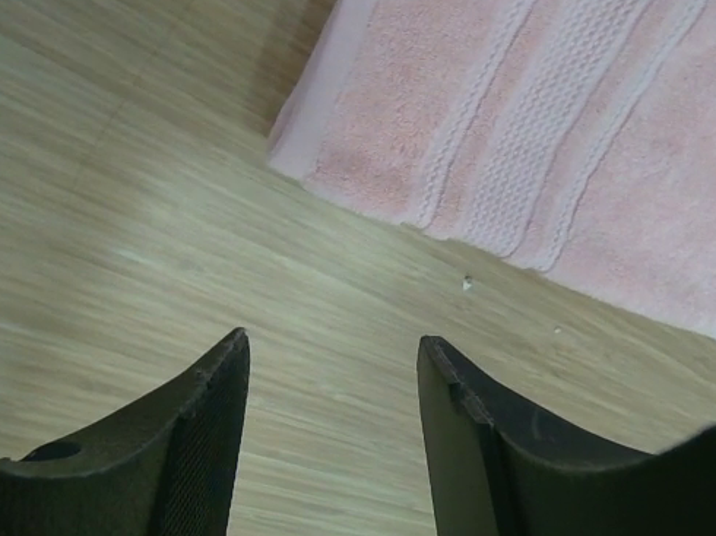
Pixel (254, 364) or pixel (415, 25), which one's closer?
It's pixel (415, 25).
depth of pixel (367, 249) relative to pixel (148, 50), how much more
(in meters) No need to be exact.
0.06 meters more distance.
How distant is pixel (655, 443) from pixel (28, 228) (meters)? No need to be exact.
Looks like 0.38 meters.
